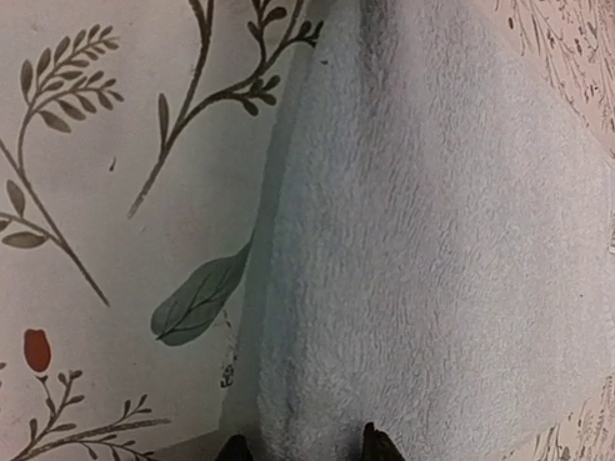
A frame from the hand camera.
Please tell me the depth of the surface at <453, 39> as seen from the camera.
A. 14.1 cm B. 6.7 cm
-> A. 14.1 cm
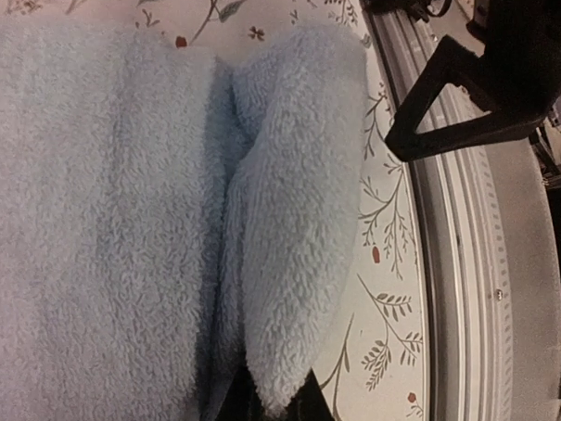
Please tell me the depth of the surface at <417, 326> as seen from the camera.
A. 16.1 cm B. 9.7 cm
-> A. 16.1 cm
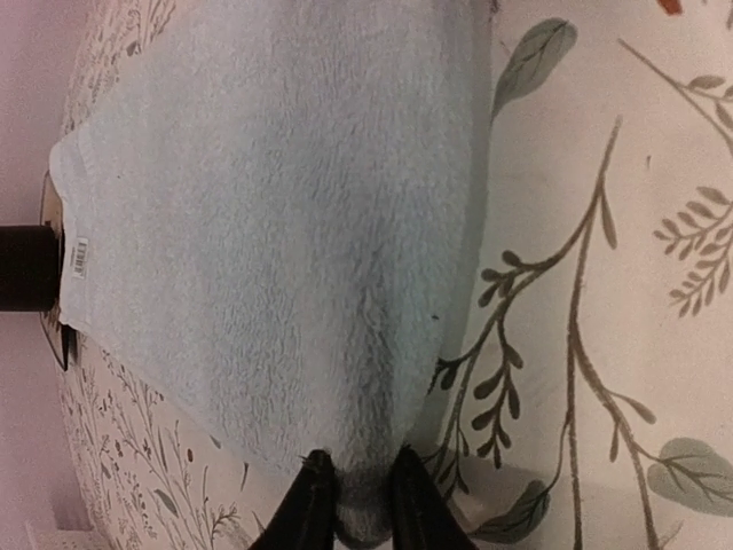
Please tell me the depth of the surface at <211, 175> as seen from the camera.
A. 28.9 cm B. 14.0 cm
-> B. 14.0 cm
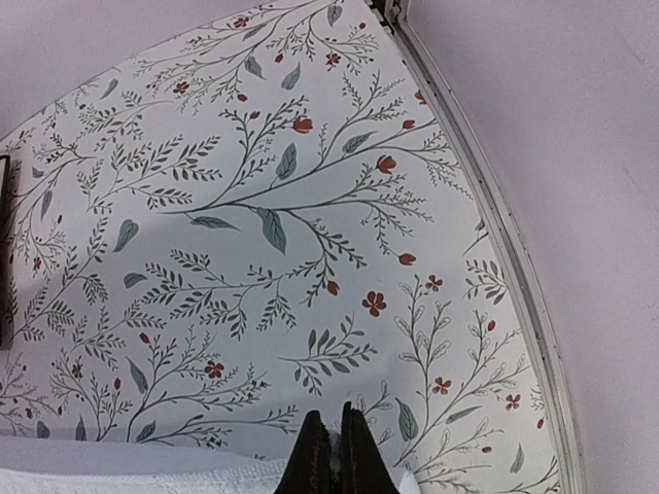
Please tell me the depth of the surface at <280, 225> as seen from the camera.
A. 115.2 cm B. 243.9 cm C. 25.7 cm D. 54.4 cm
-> C. 25.7 cm
